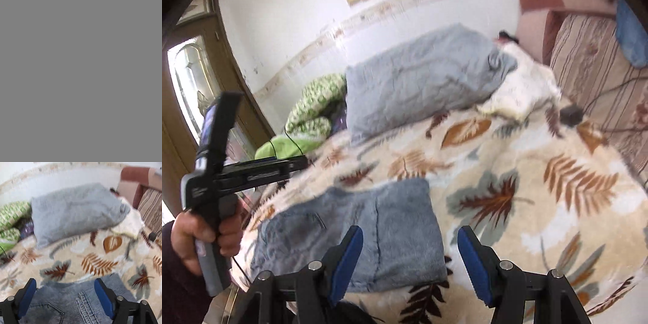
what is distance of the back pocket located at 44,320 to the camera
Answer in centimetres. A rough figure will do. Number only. 18
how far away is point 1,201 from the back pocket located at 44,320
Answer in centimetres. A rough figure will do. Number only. 109
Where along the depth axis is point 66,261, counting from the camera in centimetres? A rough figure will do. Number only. 43
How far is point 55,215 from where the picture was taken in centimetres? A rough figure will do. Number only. 54
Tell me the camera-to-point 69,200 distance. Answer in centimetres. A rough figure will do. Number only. 57
